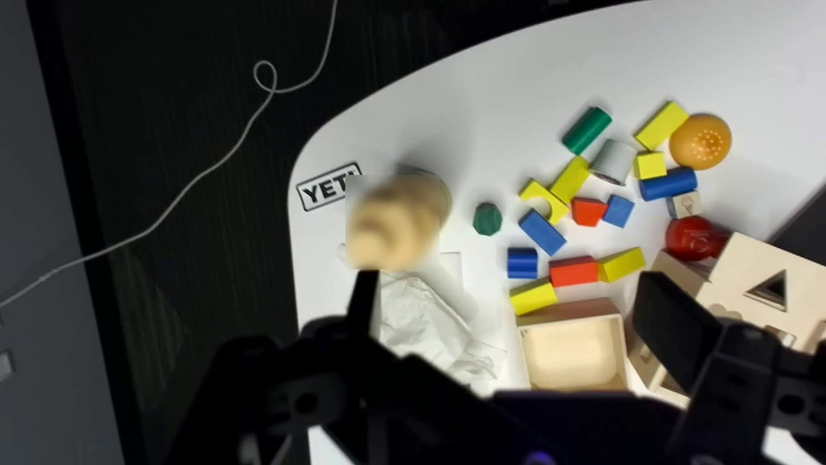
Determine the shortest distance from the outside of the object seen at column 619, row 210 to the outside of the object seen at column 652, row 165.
roughly 3cm

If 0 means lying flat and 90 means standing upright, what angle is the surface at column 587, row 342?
roughly 1 deg

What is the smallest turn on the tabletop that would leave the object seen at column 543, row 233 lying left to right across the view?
roughly 44 deg

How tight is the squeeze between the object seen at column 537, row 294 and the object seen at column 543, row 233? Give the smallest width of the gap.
roughly 3cm

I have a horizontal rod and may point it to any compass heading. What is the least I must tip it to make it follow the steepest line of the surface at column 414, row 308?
roughly 19 deg

